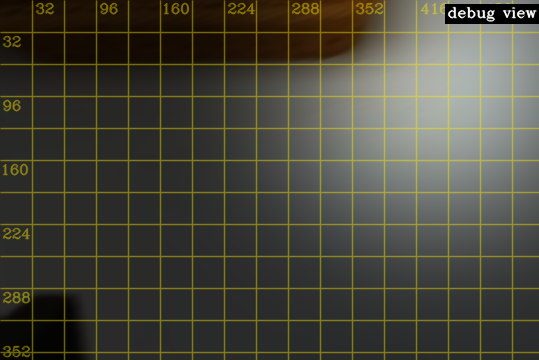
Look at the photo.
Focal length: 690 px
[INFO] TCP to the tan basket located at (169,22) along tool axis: 27.2 cm
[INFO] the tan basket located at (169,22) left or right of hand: left
